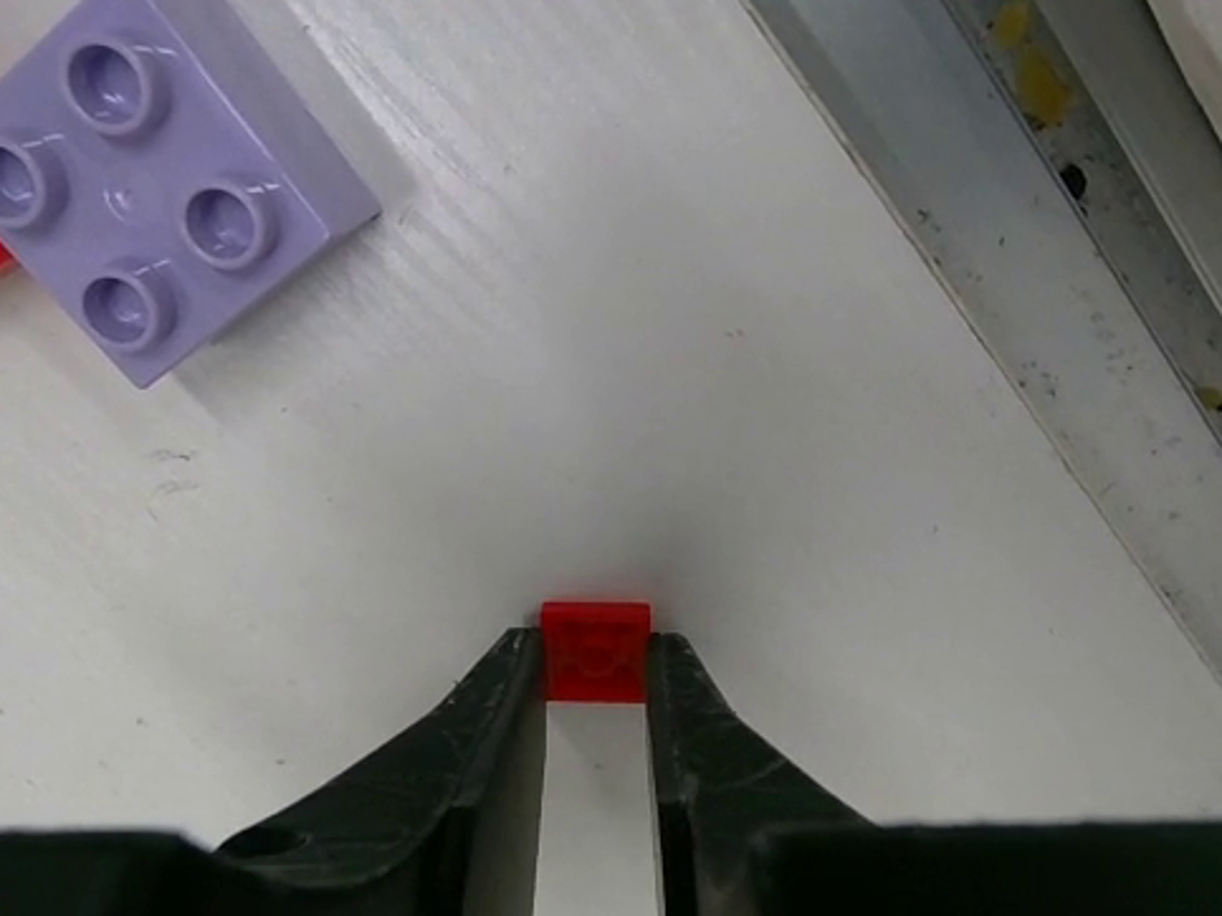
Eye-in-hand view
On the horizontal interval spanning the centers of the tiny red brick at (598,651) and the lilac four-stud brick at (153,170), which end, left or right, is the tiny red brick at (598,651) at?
right
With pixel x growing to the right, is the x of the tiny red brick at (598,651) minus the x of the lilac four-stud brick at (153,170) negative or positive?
positive
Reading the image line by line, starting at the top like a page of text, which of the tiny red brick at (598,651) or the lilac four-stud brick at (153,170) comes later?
the tiny red brick
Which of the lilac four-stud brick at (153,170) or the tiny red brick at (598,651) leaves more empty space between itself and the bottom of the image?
the lilac four-stud brick
